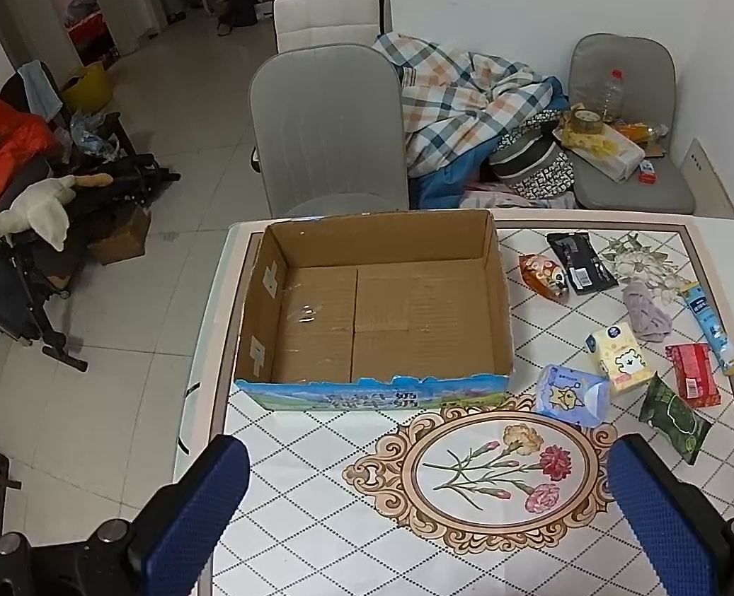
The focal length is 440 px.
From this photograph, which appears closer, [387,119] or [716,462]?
[716,462]

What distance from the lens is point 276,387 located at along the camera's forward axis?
0.491 m

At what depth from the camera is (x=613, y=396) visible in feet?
1.699

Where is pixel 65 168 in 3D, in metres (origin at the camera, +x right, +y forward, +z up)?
(-1.455, 1.635, 0.610)

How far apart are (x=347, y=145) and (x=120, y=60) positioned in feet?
13.086

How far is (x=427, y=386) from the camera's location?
464 millimetres

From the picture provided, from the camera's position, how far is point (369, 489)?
50.9 centimetres

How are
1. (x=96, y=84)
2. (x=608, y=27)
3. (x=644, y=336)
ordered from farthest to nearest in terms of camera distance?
(x=96, y=84)
(x=608, y=27)
(x=644, y=336)

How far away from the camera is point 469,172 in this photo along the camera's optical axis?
44.17 inches

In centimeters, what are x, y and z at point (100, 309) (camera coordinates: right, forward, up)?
(-119.3, 167.4, -4.1)

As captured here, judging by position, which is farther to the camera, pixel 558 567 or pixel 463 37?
pixel 463 37

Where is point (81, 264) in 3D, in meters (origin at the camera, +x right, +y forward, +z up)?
(-1.454, 1.845, 0.174)

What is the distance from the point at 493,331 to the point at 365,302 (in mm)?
195

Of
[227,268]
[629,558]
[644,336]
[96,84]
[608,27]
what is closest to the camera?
[629,558]

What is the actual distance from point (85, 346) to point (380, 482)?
1640 mm

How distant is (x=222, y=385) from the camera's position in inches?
24.34

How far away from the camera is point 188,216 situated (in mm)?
1877

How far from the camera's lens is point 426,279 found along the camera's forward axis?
0.653 m

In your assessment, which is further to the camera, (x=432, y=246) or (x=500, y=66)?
(x=500, y=66)

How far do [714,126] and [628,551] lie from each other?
1.169 metres

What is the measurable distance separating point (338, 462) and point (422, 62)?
1117 mm

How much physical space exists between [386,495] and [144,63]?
4138mm

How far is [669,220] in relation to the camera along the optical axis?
0.659m
